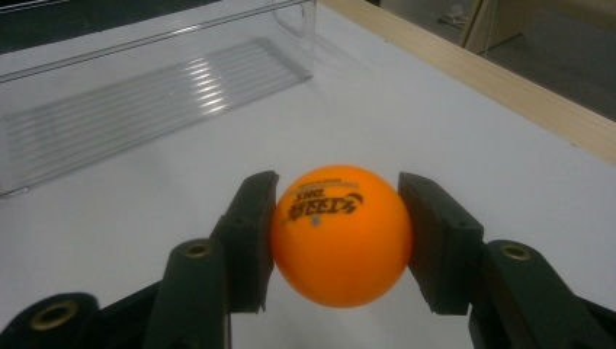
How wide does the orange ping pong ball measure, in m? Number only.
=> 0.036
